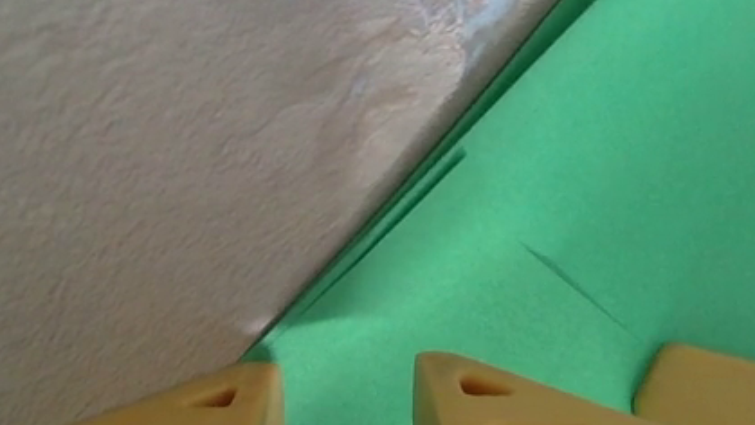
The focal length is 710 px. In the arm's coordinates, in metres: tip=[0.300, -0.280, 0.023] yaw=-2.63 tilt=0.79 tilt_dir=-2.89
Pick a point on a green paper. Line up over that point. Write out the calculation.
Green paper: pixel (627, 206)
Going straight down, the gripper lands at: (316, 362)
Gap right in the picture ≈ 0.076 m
Gap up in the picture ≈ -0.013 m, ignoring height (the point only appears above the landing spot because of the viewpoint)
Picture right, in the arm's axes = (cos(yaw), sin(yaw)) = (cos(-2.63), sin(-2.63)) = (-0.872, -0.490)
Picture up, in the arm's axes = (-sin(yaw), cos(yaw)) = (0.490, -0.872)
Move = gap right × picture right + gap up × picture up = 0.076 × (-0.872, -0.490) + (-0.013) × (0.490, -0.872) = (-0.073, -0.026) m
Target = tip + move = (0.300, -0.280) + (-0.073, -0.026) = (0.227, -0.306) m
Distance to move = √((-0.073)² + (-0.026)²) = 0.077 m
Lined up before moving (within 0.02 m)? 0.077 ≥ 0.02, so no
